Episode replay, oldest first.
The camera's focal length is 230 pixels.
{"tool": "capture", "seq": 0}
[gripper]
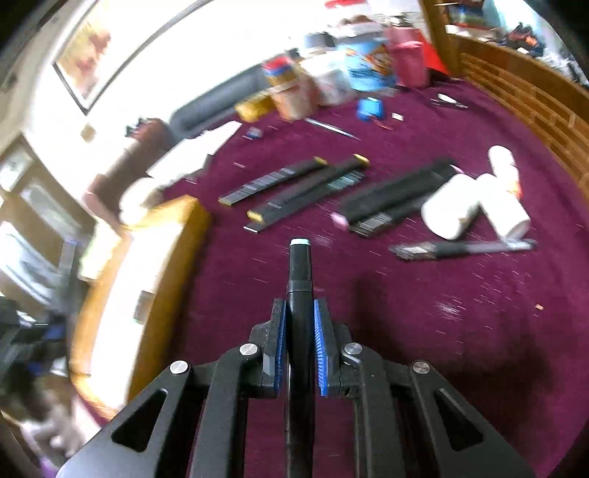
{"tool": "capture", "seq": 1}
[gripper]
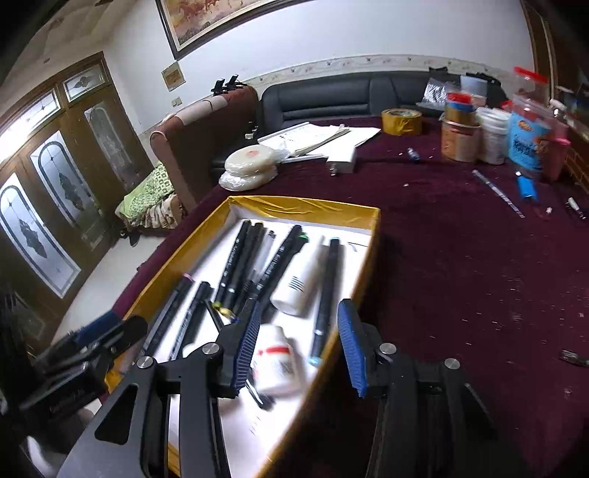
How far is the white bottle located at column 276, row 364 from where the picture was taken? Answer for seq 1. 6.0 inches
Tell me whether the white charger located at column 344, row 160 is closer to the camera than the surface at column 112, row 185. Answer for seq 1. yes
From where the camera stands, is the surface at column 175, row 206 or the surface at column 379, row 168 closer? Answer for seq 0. the surface at column 379, row 168
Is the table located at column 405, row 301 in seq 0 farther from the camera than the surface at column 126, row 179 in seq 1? no
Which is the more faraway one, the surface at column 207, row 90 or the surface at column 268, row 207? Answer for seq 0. the surface at column 207, row 90
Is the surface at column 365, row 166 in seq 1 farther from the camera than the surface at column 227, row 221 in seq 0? yes
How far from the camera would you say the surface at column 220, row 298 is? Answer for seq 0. 8.6 inches
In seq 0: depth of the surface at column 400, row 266 6.5 inches
